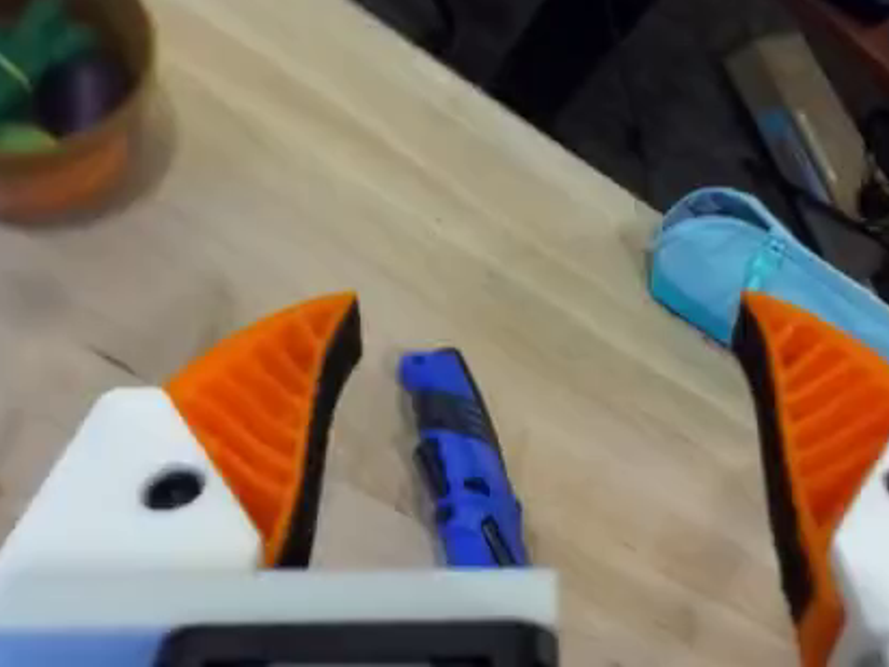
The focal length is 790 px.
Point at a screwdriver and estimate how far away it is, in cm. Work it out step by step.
Pixel: (458, 463)
Opposite edges: (418, 471), (499, 449)
Span in pixels = √((499 - 418)² + (471 - 449)²) = 84 px
Real span ≈ 5.3 cm
Depth = focal length × real span / span in pixels = 790 × 5.3 / 84 = 49.8 cm
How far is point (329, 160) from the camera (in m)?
0.56
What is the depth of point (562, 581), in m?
0.53
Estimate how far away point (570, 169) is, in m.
0.66
